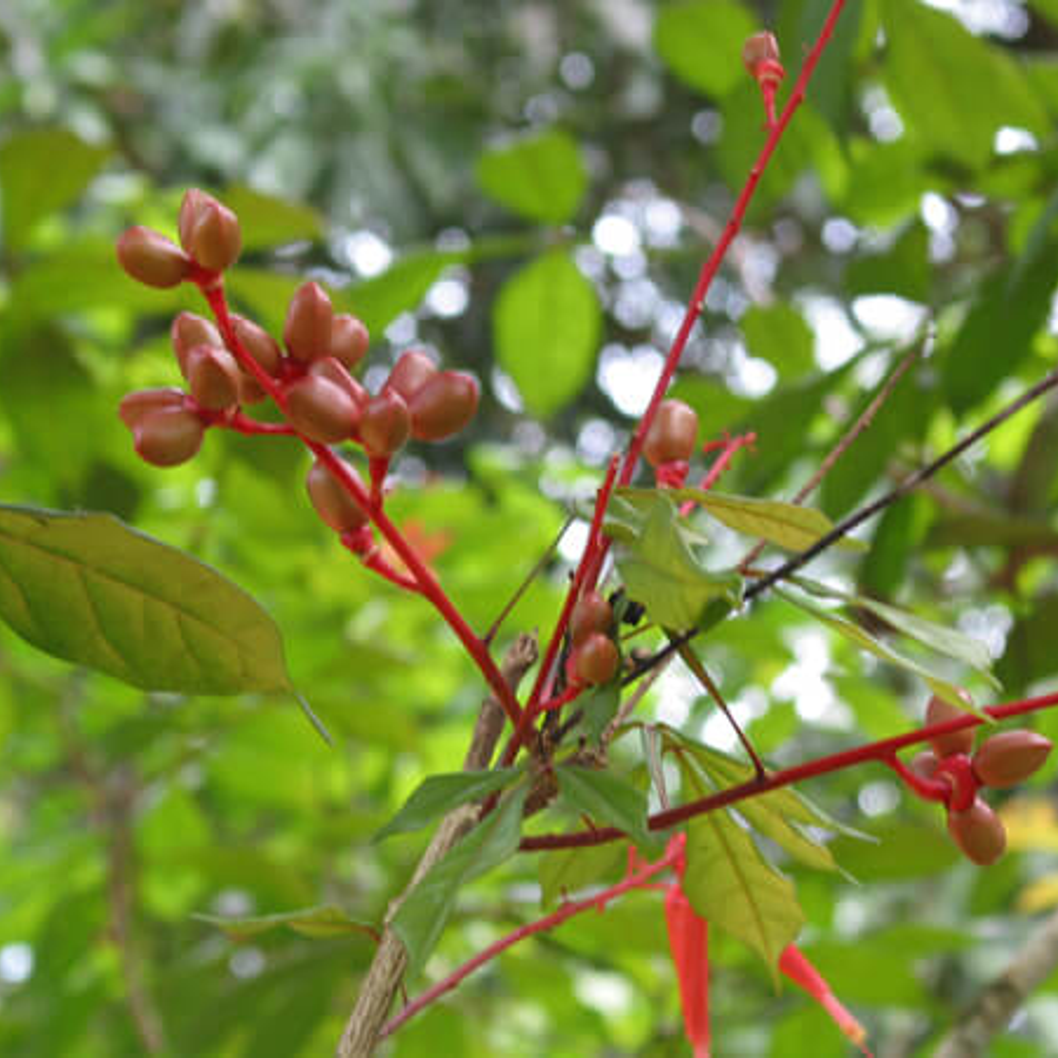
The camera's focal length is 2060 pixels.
Query: How long would a straight line from the small round fruit at [1009, 758] to the vine stem at [372, 511] be (cm)? A rough figure will do.
Result: About 10 centimeters
Query: Estimate which is larger: the green leaf at [737, 882] or the small round fruit at [1009, 758].
Result: The green leaf
Query: Along its longest axis, how long is the vine stem at [372, 511] (cm)? A rough figure will do.
Result: About 8 centimeters
Query: I'm curious how long the cluster of red fruit at [278, 367] is. (in cm) A rough figure will do.
Result: About 6 centimeters
Query: What's the range from the camera to the green leaf at [737, 882] (cm)? A rough figure will do.
Result: About 34 centimeters
